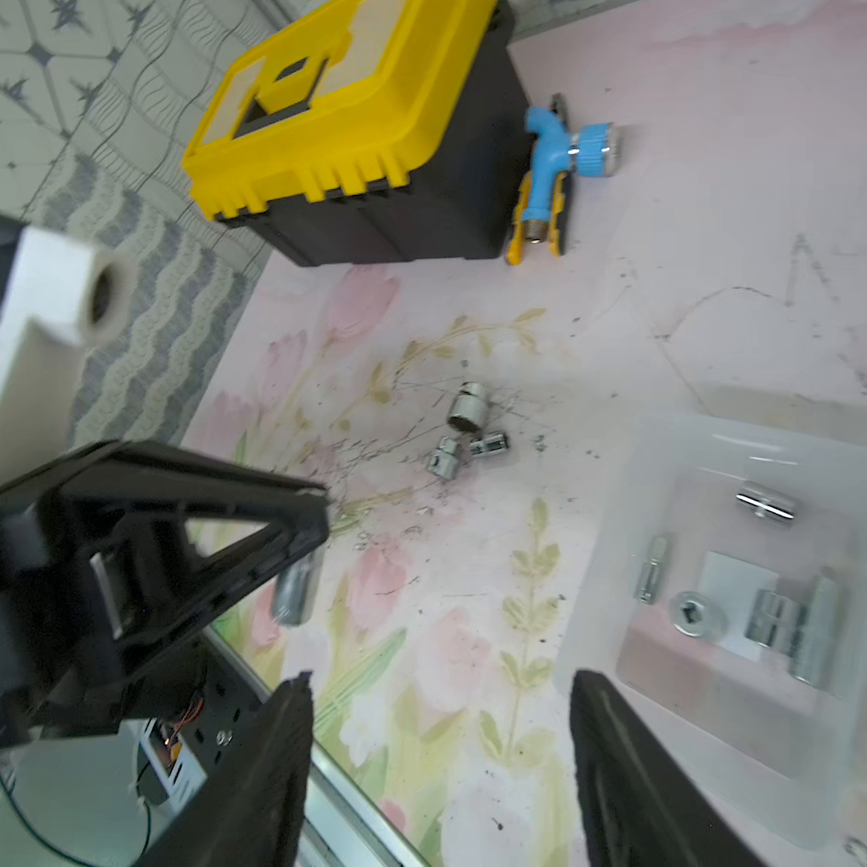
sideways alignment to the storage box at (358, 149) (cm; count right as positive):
-6.2
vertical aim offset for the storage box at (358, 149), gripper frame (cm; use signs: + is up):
9.7
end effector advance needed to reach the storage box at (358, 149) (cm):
34.9
